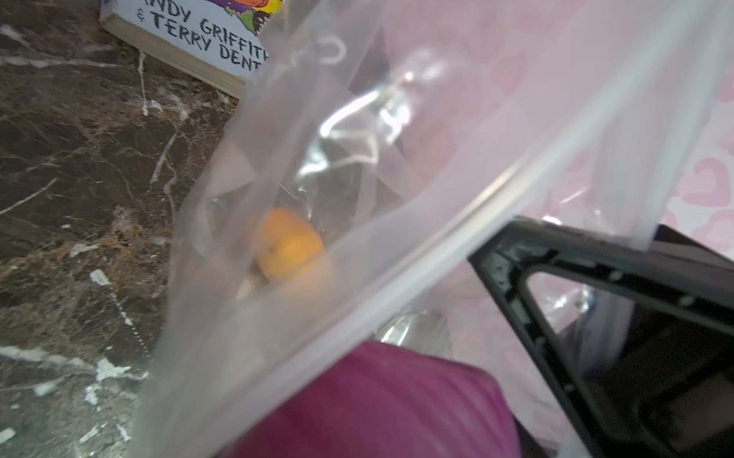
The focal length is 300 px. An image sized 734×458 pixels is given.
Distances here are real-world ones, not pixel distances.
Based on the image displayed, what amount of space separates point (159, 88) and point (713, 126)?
0.67m

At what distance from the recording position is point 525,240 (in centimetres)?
7.7

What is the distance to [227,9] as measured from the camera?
261 millimetres

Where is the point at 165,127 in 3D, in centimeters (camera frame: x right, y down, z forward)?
(-15.7, -7.4, 23.8)

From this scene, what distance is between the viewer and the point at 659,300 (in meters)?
0.07

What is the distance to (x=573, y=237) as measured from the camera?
0.07 m

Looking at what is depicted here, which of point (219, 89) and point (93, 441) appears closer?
point (93, 441)

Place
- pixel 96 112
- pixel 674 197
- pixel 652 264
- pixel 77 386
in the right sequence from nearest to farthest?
pixel 652 264 → pixel 77 386 → pixel 96 112 → pixel 674 197

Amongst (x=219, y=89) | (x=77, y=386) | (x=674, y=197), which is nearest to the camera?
(x=77, y=386)

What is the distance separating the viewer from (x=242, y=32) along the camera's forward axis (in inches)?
10.62

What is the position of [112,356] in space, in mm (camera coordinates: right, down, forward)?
(-169, 80, 198)

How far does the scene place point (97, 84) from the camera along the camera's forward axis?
20.7cm

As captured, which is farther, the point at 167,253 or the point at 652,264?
the point at 167,253

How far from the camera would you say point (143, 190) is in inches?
8.73

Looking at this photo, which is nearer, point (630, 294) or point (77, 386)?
point (630, 294)

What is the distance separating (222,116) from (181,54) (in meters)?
0.05

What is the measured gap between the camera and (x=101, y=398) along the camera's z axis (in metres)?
0.19

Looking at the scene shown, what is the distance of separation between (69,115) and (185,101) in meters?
0.08

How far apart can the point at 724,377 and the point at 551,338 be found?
41mm

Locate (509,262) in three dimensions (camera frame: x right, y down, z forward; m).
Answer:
(0.039, 0.009, 0.080)

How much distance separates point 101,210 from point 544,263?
0.26 metres

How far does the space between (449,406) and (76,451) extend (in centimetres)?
24.8

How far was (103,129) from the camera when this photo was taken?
20.7 centimetres
